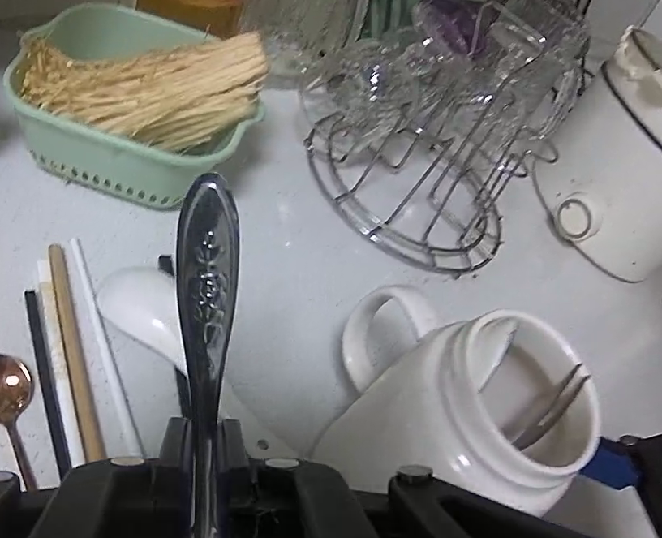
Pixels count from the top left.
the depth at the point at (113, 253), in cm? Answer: About 32.6 cm.
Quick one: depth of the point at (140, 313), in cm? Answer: About 29.6 cm.
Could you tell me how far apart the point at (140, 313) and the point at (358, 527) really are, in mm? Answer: Looks like 237 mm.
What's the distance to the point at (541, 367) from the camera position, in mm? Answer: About 243 mm.
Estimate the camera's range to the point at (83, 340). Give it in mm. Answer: 285 mm or so.
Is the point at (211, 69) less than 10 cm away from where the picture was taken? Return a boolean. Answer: False
